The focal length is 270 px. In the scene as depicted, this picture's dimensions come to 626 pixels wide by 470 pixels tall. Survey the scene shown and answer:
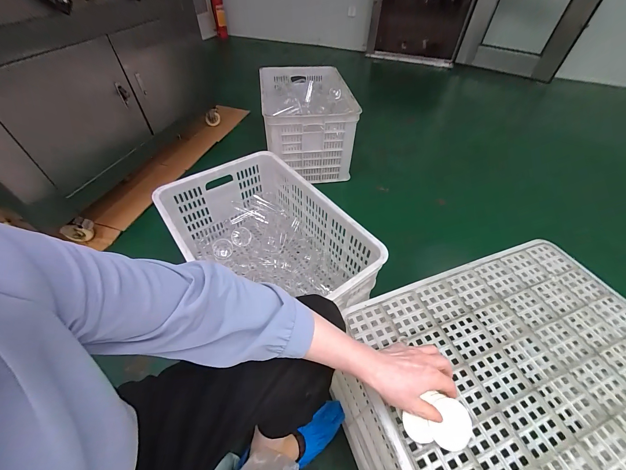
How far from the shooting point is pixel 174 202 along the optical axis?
84.1cm

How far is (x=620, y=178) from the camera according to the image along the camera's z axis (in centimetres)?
154.9

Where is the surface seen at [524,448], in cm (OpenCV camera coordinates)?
(31.0, 31.4, 39.3)

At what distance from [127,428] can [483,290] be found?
0.63m

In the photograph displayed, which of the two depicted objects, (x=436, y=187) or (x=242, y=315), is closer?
(x=242, y=315)

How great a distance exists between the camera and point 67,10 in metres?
0.71

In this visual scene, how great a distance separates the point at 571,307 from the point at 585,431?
23.0 cm

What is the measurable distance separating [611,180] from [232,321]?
7.455ft

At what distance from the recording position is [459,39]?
210.9 cm

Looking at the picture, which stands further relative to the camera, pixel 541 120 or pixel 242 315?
pixel 541 120

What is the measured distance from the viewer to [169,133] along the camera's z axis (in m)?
1.24

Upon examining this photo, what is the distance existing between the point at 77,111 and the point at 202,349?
1.20 m

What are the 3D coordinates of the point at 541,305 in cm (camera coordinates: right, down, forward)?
(46.4, 14.4, 54.5)

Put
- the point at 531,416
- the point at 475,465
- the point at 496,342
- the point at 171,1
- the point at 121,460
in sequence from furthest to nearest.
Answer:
the point at 171,1 > the point at 496,342 > the point at 531,416 > the point at 475,465 > the point at 121,460

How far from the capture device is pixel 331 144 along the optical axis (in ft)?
3.88

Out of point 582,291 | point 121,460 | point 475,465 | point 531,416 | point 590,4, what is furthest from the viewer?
point 590,4

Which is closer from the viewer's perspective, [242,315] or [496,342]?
[242,315]

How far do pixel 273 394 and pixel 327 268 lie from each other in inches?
22.52

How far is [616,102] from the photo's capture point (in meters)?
1.51

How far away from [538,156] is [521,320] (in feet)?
5.80

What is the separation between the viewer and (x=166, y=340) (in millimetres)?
298

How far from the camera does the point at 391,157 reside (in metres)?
1.88

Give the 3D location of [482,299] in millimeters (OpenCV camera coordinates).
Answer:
(351, 133, 554)
